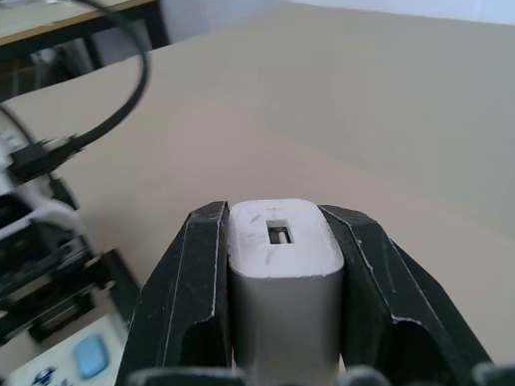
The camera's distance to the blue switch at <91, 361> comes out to 0.18 m.
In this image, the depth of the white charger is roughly 0.07 m.
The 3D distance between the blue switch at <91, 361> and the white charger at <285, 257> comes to 0.15 m.
